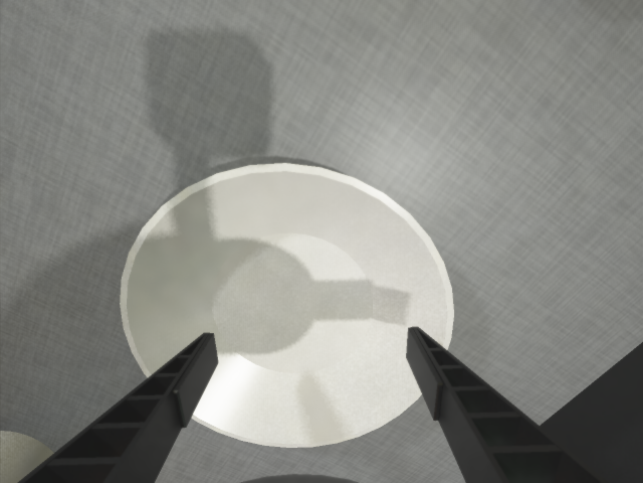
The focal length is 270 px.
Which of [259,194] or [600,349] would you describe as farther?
[600,349]

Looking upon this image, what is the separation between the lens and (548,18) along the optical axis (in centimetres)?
11.0

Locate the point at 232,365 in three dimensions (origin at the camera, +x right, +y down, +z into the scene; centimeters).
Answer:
(-5.2, 7.2, 16.0)

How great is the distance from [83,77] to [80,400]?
193mm

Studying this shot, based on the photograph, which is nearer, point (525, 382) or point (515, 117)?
point (515, 117)

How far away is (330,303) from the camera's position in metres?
0.149

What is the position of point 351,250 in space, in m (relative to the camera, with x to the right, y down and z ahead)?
(0.015, 0.004, 0.137)

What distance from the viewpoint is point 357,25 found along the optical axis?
0.111 m

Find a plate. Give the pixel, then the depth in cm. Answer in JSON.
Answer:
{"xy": [287, 301], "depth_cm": 14.9}

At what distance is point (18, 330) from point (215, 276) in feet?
0.422

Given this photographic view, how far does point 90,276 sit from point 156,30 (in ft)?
0.413

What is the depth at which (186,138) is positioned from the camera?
126mm

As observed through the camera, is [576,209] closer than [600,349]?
Yes

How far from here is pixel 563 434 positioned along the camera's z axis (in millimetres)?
426

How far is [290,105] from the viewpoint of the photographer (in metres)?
0.121

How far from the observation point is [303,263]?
142 millimetres

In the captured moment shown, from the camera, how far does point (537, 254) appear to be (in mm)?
143

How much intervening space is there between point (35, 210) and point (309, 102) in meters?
0.147
